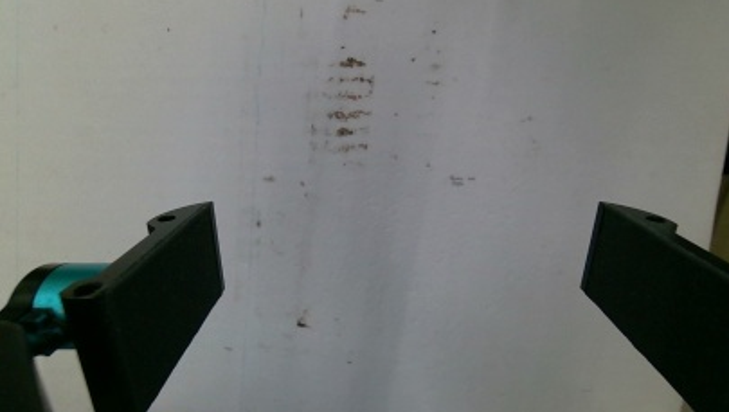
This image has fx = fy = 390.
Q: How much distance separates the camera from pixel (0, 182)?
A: 0.289 meters
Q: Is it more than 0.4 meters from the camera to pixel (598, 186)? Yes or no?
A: no
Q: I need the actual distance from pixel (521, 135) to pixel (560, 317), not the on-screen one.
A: 0.123 meters
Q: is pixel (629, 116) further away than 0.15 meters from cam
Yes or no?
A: yes
